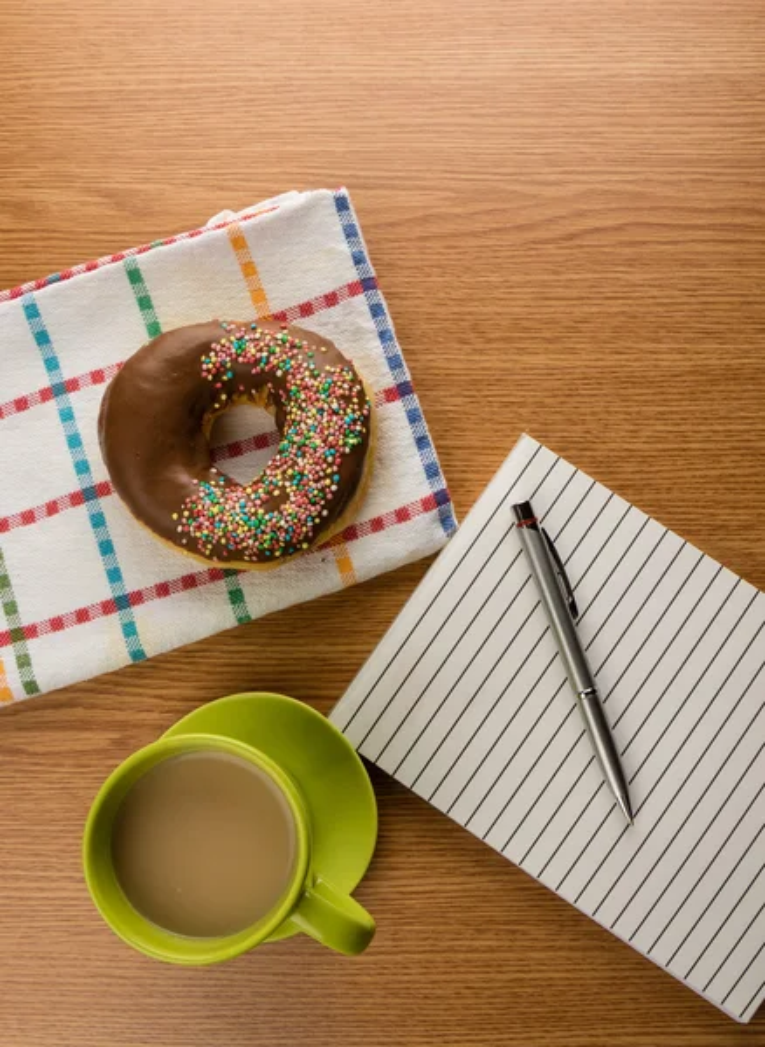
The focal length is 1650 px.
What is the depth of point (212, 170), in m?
0.684
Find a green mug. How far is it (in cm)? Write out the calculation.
Location: (292, 906)
Endpoints: (89, 815), (372, 934)
Size in the image = sqrt((372 - 89)**2 + (934 - 815)**2) = 307 px
Real size ~ 11.2 cm
Depth = focal length * real size / size in the image = 1650 * 11.2 / 307 = 60.2 cm
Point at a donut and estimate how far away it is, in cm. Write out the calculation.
Location: (186, 417)
Endpoints: (98, 421), (371, 456)
Size in the image = sqrt((371 - 98)**2 + (456 - 421)**2) = 275 px
Real size ~ 10.7 cm
Depth = focal length * real size / size in the image = 1650 * 10.7 / 275 = 64.2 cm
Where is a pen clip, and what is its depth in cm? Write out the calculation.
Location: (561, 576)
Endpoints: (544, 529), (575, 620)
Size in the image = sqrt((575 - 544)**2 + (620 - 529)**2) = 96 px
Real size ~ 3.9 cm
Depth = focal length * real size / size in the image = 1650 * 3.9 / 96 = 67.0 cm
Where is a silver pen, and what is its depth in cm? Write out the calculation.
Location: (572, 646)
Endpoints: (523, 503), (631, 824)
Size in the image = sqrt((631 - 523)**2 + (824 - 503)**2) = 339 px
Real size ~ 13.8 cm
Depth = focal length * real size / size in the image = 1650 * 13.8 / 339 = 67.2 cm
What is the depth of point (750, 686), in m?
0.677
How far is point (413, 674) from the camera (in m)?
0.676
